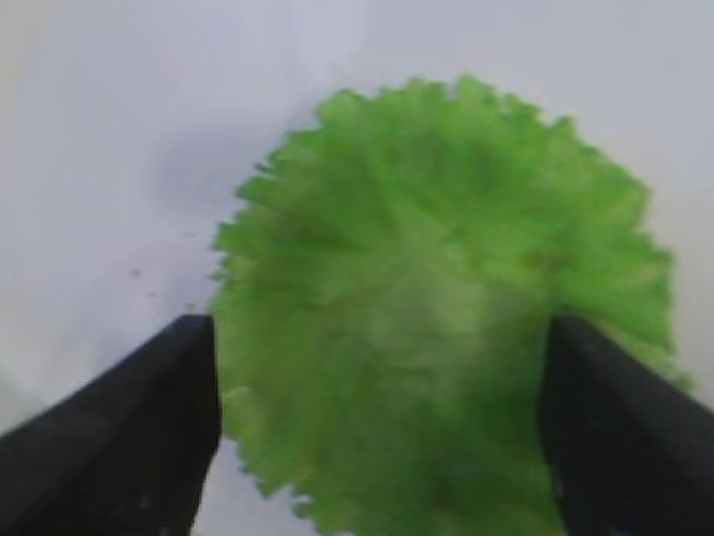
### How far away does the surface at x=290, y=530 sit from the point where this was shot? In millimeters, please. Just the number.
220

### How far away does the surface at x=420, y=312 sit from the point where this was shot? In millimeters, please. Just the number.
173

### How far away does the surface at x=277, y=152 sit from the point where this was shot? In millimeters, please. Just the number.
184

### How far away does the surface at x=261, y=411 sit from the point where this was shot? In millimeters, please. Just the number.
192

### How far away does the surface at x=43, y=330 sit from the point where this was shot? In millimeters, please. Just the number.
253

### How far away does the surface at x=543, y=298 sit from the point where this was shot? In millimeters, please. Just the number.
160

